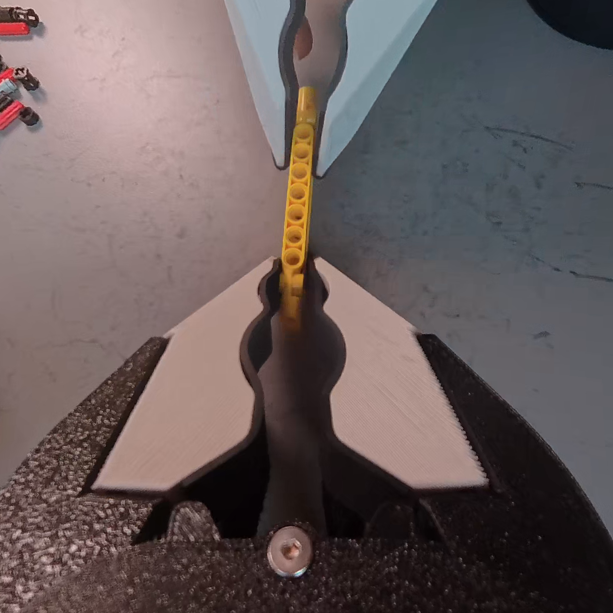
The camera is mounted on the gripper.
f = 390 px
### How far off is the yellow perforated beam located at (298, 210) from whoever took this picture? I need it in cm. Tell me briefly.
13.6 cm or so.

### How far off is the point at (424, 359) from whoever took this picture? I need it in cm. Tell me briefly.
9.0 cm or so.

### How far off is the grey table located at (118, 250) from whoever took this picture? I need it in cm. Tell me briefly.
16.2 cm or so.

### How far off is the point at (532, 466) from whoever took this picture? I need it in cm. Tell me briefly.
6.8 cm or so.

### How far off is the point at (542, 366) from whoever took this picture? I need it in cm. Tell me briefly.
14.1 cm or so.

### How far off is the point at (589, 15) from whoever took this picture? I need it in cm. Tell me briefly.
16.0 cm or so.

